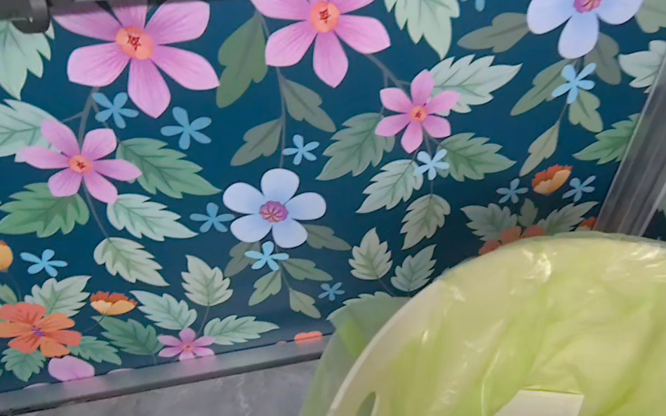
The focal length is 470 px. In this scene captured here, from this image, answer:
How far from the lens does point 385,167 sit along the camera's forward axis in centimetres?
38.8

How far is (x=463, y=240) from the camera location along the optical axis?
0.455 meters

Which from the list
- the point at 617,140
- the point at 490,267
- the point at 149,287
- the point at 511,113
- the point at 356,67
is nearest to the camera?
the point at 490,267

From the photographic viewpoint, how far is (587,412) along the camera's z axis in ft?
0.978

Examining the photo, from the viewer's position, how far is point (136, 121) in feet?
1.139

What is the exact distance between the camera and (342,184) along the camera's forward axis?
39.7 centimetres

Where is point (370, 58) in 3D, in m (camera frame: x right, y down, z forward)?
(0.028, -0.096, 0.326)

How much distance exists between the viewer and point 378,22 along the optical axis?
1.020ft

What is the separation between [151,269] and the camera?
0.443m

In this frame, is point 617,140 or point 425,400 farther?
point 617,140

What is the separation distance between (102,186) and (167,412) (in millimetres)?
255

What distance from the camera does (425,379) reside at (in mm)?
218

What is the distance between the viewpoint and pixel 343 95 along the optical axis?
1.130 feet

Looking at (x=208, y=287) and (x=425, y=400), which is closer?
(x=425, y=400)

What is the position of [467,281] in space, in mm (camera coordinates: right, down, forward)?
(65, 32, 215)

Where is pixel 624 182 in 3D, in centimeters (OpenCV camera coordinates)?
(27.1, -2.3, 40.6)

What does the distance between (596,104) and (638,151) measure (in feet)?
0.216

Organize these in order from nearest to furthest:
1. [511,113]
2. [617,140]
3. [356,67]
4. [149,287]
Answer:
[356,67] < [511,113] < [617,140] < [149,287]

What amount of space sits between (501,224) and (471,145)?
0.334 ft

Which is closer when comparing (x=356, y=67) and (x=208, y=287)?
(x=356, y=67)

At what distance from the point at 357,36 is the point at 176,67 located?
0.390ft

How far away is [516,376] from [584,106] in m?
0.220

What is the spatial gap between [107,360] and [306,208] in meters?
0.287
